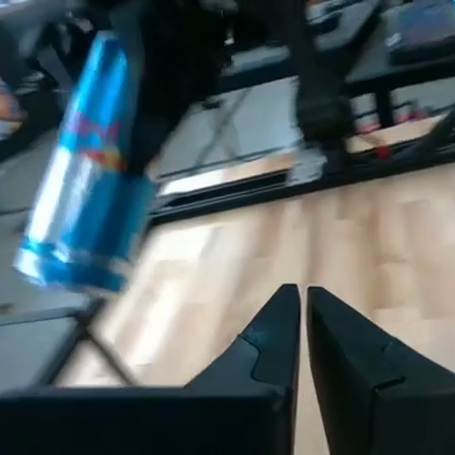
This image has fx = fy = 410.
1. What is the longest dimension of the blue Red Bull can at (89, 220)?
The true length of the blue Red Bull can at (89, 220), not its pixel size, is 10.3 centimetres.
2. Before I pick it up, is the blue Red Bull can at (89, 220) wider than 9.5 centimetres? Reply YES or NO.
NO
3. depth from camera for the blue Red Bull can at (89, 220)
The estimated depth of the blue Red Bull can at (89, 220) from the camera is 19.7 centimetres.
